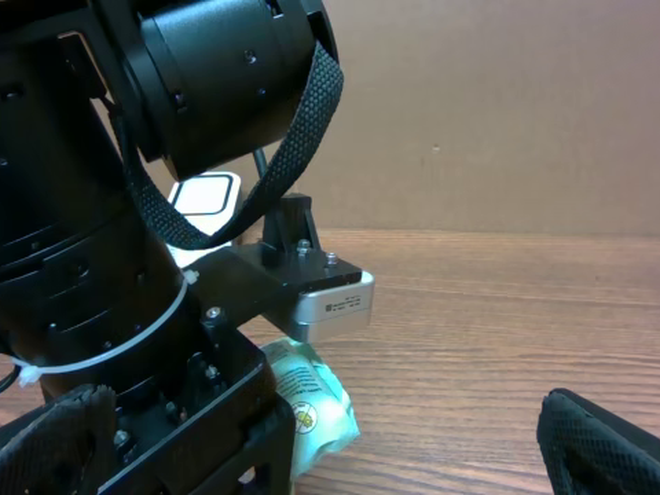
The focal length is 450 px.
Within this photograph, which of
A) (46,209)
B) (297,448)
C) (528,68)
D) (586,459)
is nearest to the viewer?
(586,459)

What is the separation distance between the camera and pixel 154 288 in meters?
0.14

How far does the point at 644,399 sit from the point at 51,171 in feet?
1.31

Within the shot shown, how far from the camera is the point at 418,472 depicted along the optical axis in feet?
0.94

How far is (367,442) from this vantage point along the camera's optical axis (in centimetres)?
30.9

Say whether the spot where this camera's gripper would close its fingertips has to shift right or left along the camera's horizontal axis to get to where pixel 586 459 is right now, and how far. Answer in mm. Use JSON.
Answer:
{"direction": "right", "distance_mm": 46}

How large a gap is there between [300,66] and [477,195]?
1.671ft

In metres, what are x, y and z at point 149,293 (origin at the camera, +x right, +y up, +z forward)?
(-0.055, -0.014, 0.136)

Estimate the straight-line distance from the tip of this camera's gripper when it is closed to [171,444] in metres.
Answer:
0.06

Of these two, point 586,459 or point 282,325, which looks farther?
point 282,325

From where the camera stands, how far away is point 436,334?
0.41 metres

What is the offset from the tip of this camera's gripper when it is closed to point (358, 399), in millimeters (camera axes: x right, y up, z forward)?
(23, -83, 251)

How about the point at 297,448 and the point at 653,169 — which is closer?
the point at 297,448

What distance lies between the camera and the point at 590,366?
36.7cm

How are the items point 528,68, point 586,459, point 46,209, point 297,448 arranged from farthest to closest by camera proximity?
point 528,68
point 297,448
point 46,209
point 586,459

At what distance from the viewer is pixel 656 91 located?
504 millimetres

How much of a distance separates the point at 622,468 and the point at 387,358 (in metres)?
0.32

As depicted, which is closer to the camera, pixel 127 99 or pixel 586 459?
pixel 586 459

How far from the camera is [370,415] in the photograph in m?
0.33

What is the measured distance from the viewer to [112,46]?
0.366ft

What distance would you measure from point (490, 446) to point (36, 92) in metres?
0.32

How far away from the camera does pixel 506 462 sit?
29.0cm

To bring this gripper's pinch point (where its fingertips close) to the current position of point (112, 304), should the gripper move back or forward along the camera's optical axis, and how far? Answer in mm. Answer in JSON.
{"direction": "forward", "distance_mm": 33}

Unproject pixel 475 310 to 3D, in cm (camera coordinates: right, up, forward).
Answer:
(14.5, -6.3, 44.7)

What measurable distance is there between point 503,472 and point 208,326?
231 millimetres

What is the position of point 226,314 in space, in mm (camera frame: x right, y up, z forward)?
(-37, -24, 160)

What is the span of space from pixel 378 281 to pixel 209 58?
408mm
